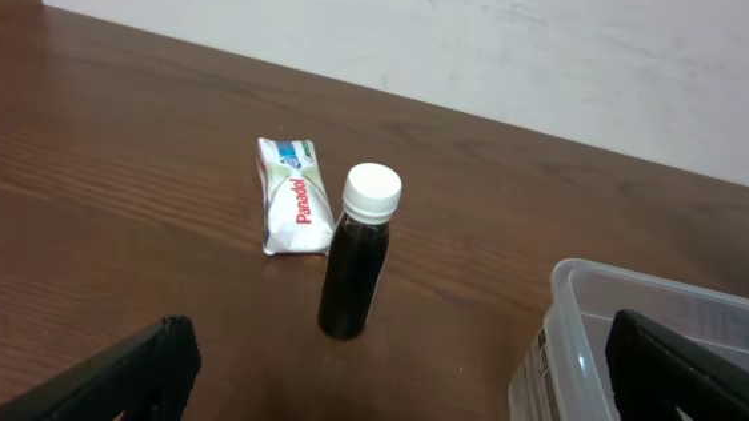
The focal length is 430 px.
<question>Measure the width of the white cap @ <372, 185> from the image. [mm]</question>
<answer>28 millimeters</answer>
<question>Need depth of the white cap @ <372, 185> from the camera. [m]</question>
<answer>0.222 meters</answer>
